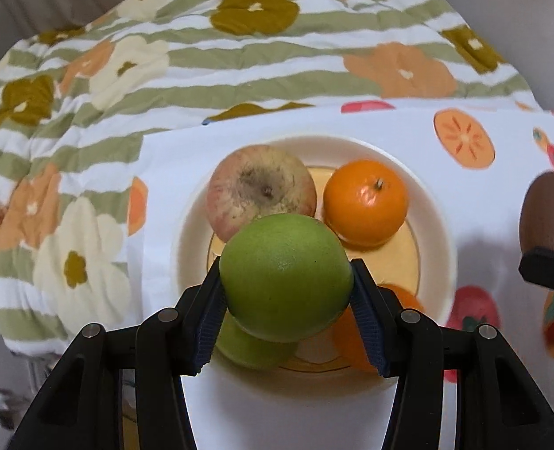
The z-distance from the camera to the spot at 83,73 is 55.6 cm.
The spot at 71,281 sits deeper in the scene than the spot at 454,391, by 24.1 cm.
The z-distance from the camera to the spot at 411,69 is 51.0 cm.
